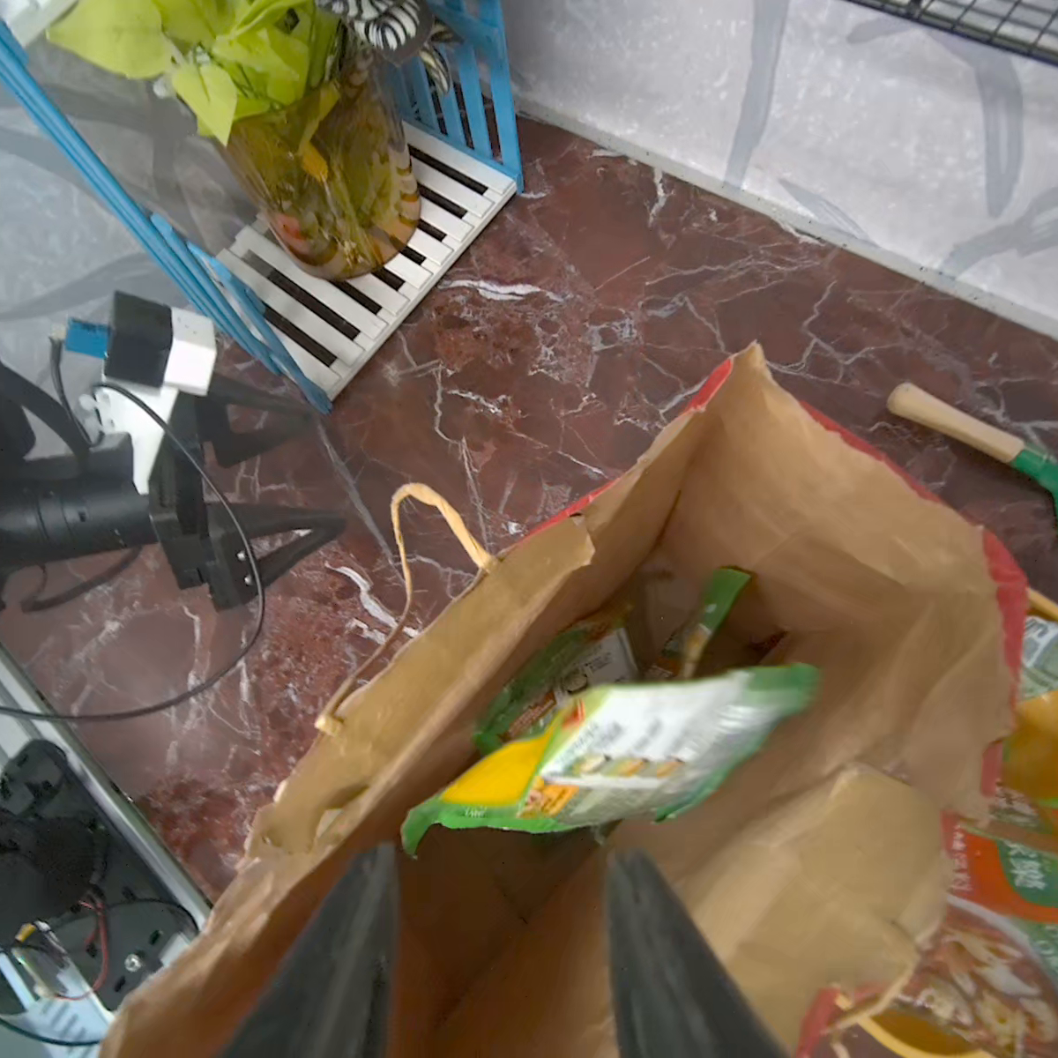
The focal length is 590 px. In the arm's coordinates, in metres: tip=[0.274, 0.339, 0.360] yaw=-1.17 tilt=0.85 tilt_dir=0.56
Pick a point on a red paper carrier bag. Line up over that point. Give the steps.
Red paper carrier bag: at (814, 551)
Spot straight below the gripper: (558, 826)
Gap right in the image ≈ 0.112 m
Gap up in the image ≈ 0.102 m
Image right, in the arm's axes = (cos(yaw), sin(yaw)) = (cos(-1.17), sin(-1.17)) = (0.390, -0.921)
Image up, in the arm's axes = (-sin(yaw), cos(yaw)) = (0.921, 0.390)
Move = gap right · image right + gap up · image up = 0.112 · (0.390, -0.921) + 0.102 · (0.921, 0.390) = (0.138, -0.063) m
Target = tip + move = (0.274, 0.339) + (0.138, -0.063) = (0.412, 0.276) m
Length of the move = √(0.138² + (-0.063)²) = 0.152 m
Lined up before the move (within 0.02 m)? 0.152 ≥ 0.02, so no
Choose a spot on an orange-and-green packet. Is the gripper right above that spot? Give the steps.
Orange-and-green packet: at (1025, 927)
Spot straight below the gripper: (558, 826)
Gap right in the image ≈ 0.226 m
Gap up in the image ≈ -0.050 m
Image right, in the arm's axes = (cos(yaw), sin(yaw)) = (cos(-1.17), sin(-1.17)) = (0.390, -0.921)
Image up, in the arm's axes = (-sin(yaw), cos(yaw)) = (0.921, 0.390)
Move = gap right · image right + gap up · image up = 0.226 · (0.390, -0.921) + (-0.050) · (0.921, 0.390) = (0.042, -0.228) m
Target = tip + move = (0.274, 0.339) + (0.042, -0.228) = (0.316, 0.111) m
Length of the move = √(0.042² + (-0.228)²) = 0.232 m
Lined up (within 0.02 m)? 0.232 ≥ 0.02, so no
